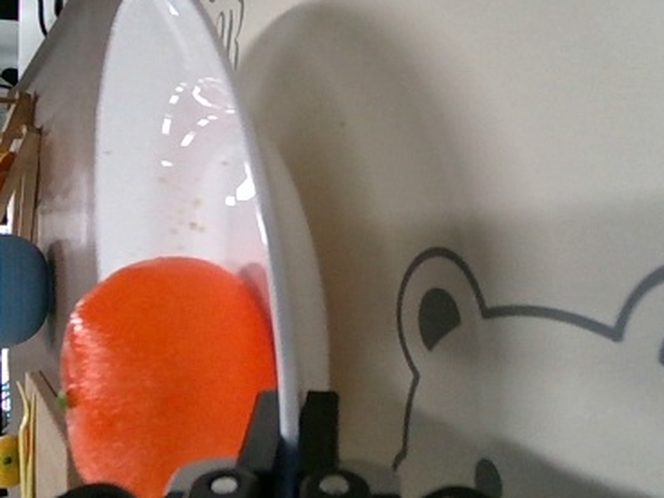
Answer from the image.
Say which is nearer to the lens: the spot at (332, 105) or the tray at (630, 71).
the tray at (630, 71)
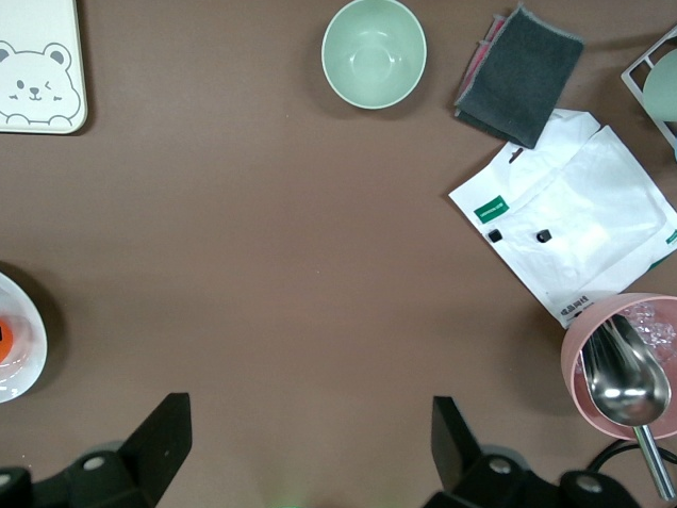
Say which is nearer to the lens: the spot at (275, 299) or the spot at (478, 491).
the spot at (478, 491)
